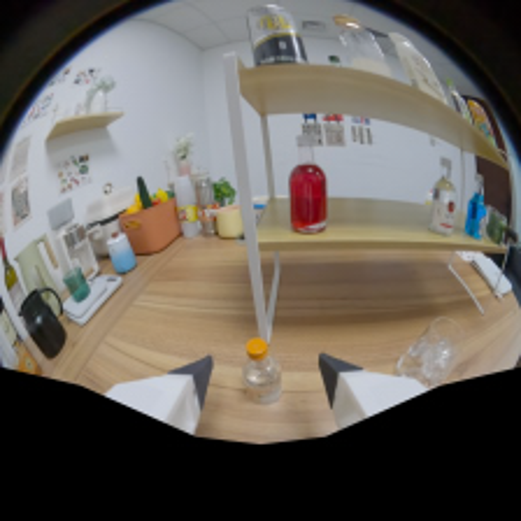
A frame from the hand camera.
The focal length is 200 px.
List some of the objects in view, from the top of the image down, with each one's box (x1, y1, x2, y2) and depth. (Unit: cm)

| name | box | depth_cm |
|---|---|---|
| red liquid bottle | [288, 135, 328, 233] | 18.4 |
| orange basket | [119, 198, 181, 254] | 56.2 |
| blue and white canister | [107, 233, 137, 274] | 48.7 |
| clear bottle with orange cap | [242, 337, 281, 405] | 16.6 |

